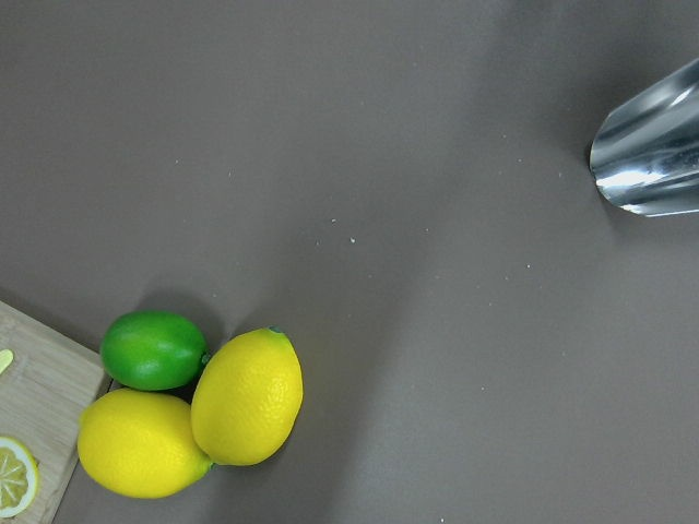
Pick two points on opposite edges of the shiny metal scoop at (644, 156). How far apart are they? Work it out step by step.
True size ≈ 7.7 cm
Edges: (644, 91), (644, 214)
Apparent size = 214 - 91 = 123 px
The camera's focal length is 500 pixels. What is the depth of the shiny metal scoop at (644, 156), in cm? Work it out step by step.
Distance = focal length · true size / apparent size = 500 · 7.7 / 123 = 31.3 cm
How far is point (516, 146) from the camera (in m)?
0.34
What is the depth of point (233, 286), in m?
0.36
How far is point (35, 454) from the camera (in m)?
0.36
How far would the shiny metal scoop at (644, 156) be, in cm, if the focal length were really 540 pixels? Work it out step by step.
Distance = focal length · true size / apparent size = 540 · 7.7 / 123 = 33.8 cm
